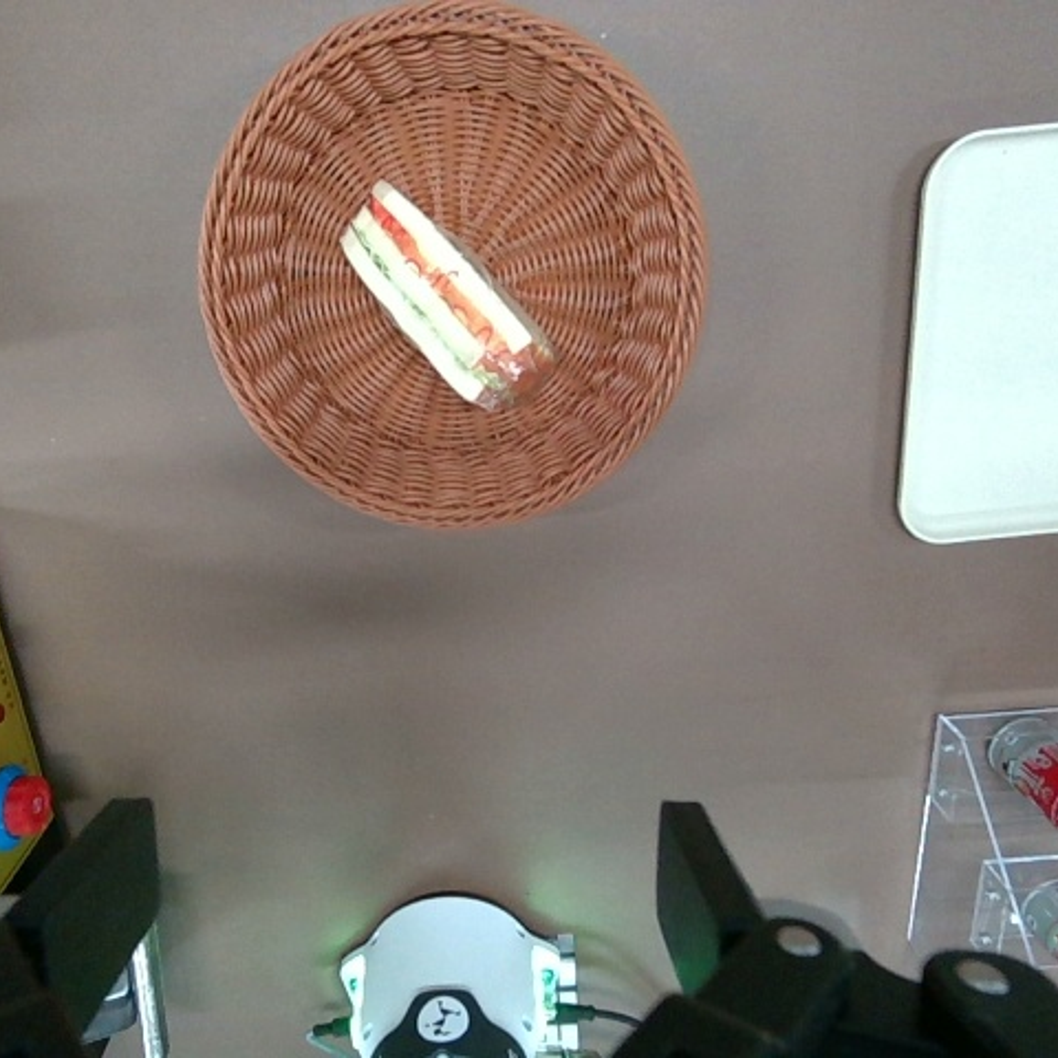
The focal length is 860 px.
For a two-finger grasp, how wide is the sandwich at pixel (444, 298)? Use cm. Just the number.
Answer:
5.1
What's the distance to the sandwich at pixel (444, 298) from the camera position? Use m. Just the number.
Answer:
0.452
